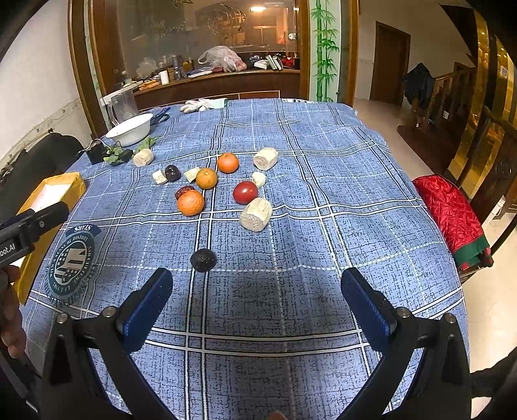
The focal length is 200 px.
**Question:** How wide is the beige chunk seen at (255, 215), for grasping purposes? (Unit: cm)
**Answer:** 3.0cm

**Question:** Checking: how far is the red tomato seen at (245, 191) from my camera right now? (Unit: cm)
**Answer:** 24.9cm

